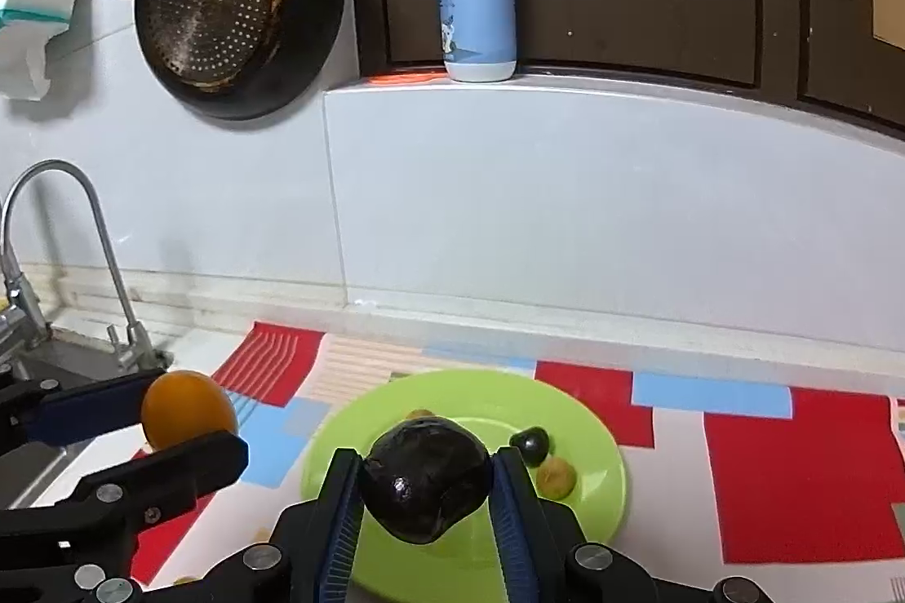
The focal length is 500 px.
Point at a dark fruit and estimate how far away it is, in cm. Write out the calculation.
Pixel: (425, 471)
Edge pixels: (373, 515), (475, 437)
Size in the image = √((475 − 373)² + (515 − 437)²) = 128 px
Actual size ≈ 3.0 cm
Distance from the camera = focal length × actual size / size in the image = 500 × 3.0 / 128 = 11.7 cm
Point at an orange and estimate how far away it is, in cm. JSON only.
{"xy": [184, 405], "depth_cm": 13.5}
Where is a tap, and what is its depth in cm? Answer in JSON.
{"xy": [139, 352], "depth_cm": 48.5}
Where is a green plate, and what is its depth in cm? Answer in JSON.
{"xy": [452, 574], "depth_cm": 27.1}
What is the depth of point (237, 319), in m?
0.530
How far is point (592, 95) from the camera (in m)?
0.330
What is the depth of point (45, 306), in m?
0.644
